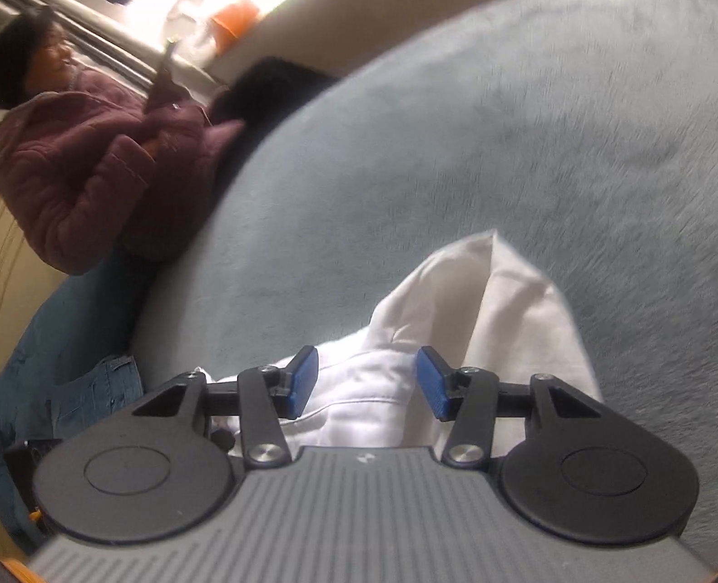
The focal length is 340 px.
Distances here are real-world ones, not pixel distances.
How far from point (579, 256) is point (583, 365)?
0.059 metres

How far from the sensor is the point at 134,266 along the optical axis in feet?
2.358

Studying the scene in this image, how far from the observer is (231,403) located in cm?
8.8

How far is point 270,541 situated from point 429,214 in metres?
0.214

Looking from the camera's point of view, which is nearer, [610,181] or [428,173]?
[610,181]

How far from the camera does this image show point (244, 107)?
63.0 centimetres

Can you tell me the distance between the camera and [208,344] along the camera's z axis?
1.163 ft

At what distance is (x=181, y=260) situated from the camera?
578 millimetres

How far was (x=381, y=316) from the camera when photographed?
16.2cm

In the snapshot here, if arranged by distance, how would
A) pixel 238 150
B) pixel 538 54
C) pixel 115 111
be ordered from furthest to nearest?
pixel 238 150
pixel 115 111
pixel 538 54

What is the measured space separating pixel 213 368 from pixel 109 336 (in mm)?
564

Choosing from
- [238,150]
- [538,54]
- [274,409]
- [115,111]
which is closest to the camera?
[274,409]

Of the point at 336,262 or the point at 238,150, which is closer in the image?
the point at 336,262

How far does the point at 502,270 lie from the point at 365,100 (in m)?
0.326

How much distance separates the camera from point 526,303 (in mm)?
128

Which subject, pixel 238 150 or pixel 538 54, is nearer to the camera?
pixel 538 54

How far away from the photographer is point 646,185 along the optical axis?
12.7cm

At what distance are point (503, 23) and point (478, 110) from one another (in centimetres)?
16.8

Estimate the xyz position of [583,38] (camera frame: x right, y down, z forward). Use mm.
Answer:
(197, -220, 184)

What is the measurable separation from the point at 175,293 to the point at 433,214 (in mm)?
476

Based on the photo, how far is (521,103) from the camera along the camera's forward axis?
0.207 m

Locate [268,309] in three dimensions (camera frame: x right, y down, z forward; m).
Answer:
(-0.081, 0.017, 0.297)

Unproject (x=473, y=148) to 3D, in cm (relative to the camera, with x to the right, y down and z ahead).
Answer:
(8.3, -10.3, 22.0)
